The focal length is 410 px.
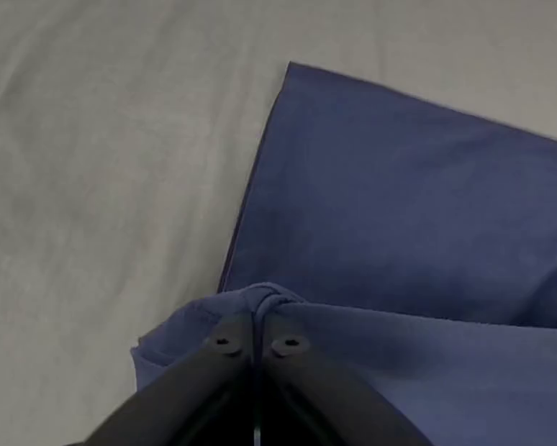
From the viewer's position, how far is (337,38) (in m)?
0.358

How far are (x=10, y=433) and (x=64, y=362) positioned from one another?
0.052 metres

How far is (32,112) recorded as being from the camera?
10.36 inches

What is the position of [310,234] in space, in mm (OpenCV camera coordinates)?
(19, 8, 250)

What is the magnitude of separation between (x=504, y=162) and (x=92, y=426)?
34.1 centimetres

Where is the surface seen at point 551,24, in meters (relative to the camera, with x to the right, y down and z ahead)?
(0.423, -0.276, 0.478)

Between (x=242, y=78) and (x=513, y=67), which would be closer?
(x=242, y=78)

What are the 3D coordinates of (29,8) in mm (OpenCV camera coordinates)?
(-257, -209, 325)

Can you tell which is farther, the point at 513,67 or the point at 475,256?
the point at 513,67

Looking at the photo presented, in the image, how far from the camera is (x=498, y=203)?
0.282m

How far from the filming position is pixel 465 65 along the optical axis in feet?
1.219

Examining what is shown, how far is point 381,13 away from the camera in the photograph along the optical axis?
1.314ft

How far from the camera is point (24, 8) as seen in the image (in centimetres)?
32.3

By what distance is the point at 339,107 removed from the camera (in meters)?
0.307

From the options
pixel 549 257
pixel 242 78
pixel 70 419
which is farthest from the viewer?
pixel 242 78

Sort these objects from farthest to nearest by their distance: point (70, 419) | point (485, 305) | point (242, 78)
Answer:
point (242, 78) → point (485, 305) → point (70, 419)

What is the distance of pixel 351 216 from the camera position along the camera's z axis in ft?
0.855

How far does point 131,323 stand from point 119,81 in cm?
18.9

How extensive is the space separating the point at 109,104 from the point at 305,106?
0.150 meters

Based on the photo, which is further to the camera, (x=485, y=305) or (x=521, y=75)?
(x=521, y=75)

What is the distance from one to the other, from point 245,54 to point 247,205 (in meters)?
0.152

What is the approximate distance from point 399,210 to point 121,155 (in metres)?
0.189

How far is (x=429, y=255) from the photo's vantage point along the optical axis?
253 millimetres
